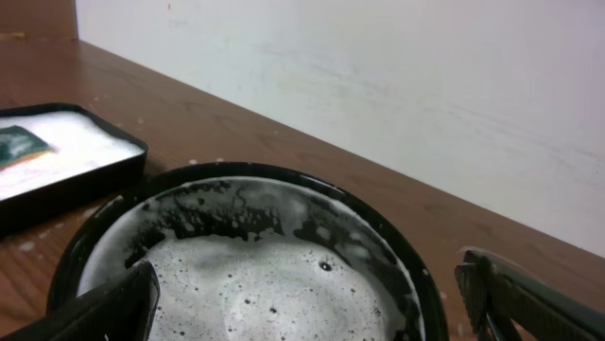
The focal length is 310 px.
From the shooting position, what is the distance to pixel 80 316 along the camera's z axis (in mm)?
65

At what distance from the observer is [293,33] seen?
621mm

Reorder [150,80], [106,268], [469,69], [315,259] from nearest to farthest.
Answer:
[106,268] < [315,259] < [469,69] < [150,80]

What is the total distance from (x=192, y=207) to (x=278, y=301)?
6.19 inches

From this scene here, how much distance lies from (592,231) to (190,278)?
0.65 meters

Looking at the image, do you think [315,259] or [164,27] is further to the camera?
[164,27]

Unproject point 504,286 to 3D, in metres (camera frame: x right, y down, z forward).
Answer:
(0.050, 0.029, 0.075)

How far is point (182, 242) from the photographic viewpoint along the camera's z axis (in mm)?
322

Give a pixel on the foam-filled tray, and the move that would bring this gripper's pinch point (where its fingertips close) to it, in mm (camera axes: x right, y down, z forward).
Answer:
[80, 152], offset (-265, -56, 274)

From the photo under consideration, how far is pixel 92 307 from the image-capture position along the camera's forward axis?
0.07 m

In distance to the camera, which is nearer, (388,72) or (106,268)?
(106,268)

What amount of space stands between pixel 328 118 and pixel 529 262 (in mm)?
424

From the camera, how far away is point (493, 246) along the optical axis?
1.547 feet

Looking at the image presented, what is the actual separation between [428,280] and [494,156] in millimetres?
321

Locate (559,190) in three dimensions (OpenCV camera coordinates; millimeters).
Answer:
(446, 37, 522)

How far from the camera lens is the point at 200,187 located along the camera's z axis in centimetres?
40.5

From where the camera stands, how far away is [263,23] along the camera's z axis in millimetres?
641

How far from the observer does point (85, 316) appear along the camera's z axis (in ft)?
0.22
